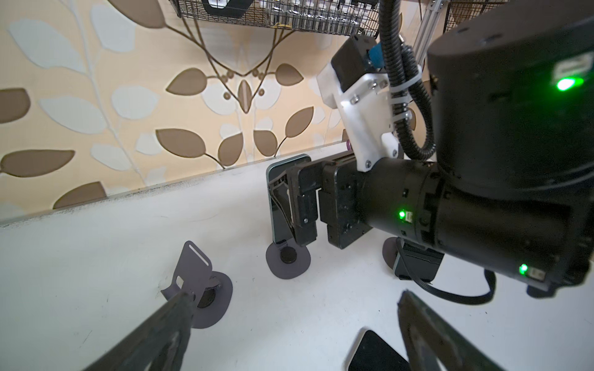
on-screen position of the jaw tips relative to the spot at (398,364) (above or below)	above
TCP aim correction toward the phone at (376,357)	11.3cm right; 24.4cm down
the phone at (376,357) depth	29.0cm
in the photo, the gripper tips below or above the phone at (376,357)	above
